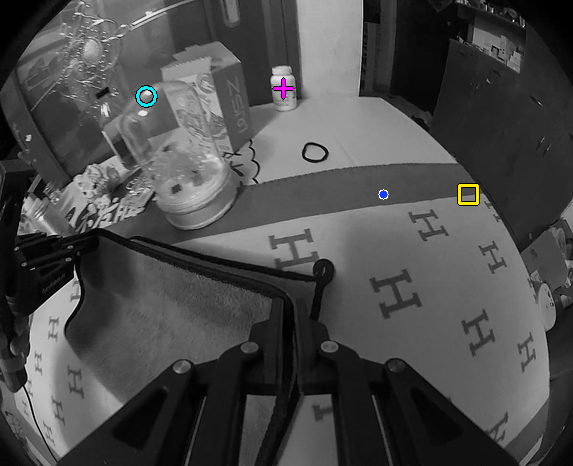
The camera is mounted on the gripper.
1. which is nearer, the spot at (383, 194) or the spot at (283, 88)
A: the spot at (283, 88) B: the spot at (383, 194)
B: the spot at (383, 194)
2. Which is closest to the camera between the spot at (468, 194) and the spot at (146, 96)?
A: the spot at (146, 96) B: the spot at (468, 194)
A: the spot at (146, 96)
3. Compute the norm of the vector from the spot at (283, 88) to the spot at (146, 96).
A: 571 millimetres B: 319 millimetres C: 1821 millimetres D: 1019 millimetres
B: 319 millimetres
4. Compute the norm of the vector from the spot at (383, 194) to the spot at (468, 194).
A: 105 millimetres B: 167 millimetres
B: 167 millimetres
